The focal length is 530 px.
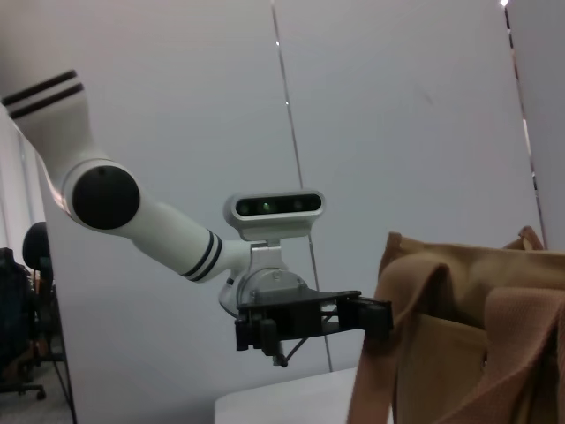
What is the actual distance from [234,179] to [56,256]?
297mm

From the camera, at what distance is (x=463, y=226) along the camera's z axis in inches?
35.83

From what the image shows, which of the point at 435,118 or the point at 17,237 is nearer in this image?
the point at 435,118

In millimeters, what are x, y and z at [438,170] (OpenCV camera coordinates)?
(253, -73, 906)

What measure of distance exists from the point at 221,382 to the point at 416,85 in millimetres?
584

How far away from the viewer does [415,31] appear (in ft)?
2.961

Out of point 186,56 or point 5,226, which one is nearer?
point 186,56

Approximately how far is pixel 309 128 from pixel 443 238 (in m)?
0.293

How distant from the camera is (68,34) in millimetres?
842

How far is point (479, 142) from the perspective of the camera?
0.914m

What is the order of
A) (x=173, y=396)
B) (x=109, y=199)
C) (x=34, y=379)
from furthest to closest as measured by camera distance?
(x=34, y=379), (x=173, y=396), (x=109, y=199)

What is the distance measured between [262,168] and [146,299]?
10.91 inches

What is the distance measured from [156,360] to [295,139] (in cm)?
41.8

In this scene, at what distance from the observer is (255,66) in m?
0.875

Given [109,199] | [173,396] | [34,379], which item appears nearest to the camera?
[109,199]

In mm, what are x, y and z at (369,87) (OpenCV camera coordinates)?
(135, -211, 894)

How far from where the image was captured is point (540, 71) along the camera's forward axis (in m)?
0.863

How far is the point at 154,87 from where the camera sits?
33.75 inches

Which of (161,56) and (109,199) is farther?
(161,56)

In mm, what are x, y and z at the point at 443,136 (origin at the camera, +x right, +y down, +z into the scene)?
(262, -130, 907)

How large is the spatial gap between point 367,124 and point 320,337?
1.189 feet

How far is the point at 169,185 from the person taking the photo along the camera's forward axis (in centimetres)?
86.0

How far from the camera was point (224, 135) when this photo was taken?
0.869 m
